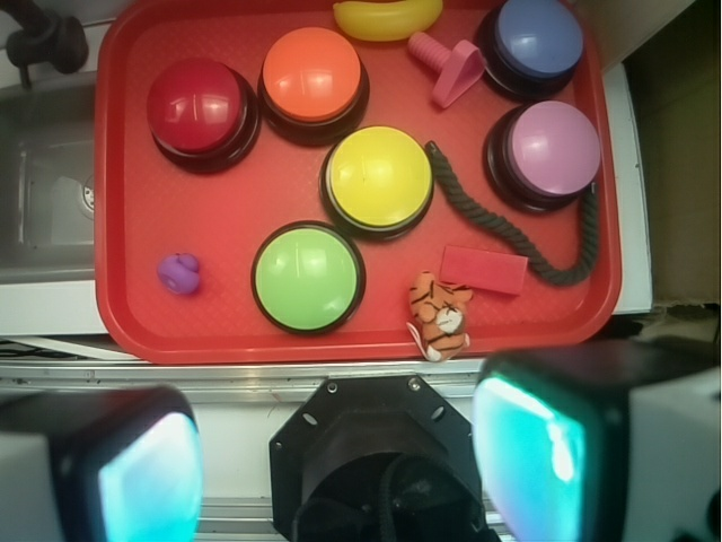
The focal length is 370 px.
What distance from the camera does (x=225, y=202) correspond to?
293 millimetres

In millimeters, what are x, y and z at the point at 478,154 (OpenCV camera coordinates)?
(110, -98, 296)

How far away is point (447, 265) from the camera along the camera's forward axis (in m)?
0.292

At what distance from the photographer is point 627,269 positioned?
30.4 centimetres

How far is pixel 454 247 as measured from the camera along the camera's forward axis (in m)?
0.290

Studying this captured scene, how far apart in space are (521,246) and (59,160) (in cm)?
38.5

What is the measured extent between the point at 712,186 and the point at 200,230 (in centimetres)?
40.0

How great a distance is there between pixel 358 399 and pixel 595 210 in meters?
0.241

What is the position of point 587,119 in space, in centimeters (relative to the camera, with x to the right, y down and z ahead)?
(18.4, -11.9, 26.7)

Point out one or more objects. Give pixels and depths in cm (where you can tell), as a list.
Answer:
- flat red tag (482, 270): 28.3 cm
- dark rope (508, 232)
- tiger (440, 315): 25.7 cm

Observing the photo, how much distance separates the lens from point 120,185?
0.955 feet

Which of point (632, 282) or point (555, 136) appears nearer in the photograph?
point (555, 136)

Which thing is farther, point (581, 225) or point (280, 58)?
point (581, 225)

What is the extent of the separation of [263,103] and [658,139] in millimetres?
332

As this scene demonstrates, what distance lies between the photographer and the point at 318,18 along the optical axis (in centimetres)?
29.6

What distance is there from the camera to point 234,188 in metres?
0.294

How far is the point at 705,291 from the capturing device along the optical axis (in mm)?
266
